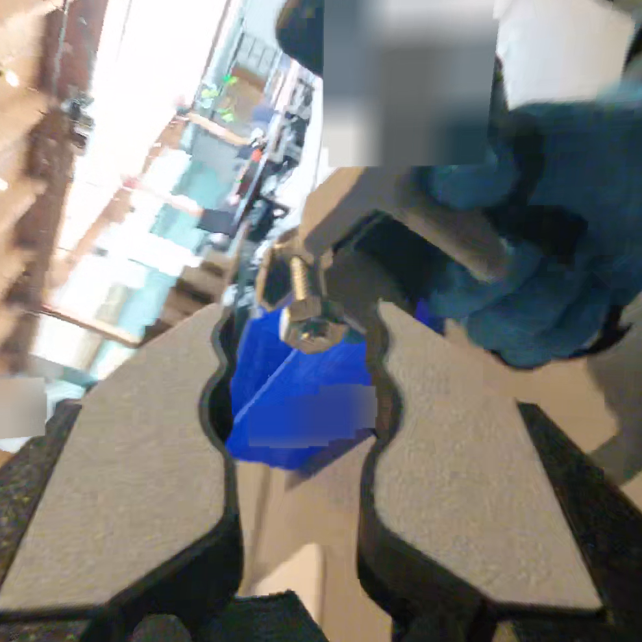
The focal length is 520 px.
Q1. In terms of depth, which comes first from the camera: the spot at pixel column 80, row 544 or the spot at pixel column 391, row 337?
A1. the spot at pixel column 80, row 544

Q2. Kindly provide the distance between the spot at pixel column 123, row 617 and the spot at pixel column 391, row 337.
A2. 72 mm

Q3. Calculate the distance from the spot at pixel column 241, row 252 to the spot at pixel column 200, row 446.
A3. 3298 mm

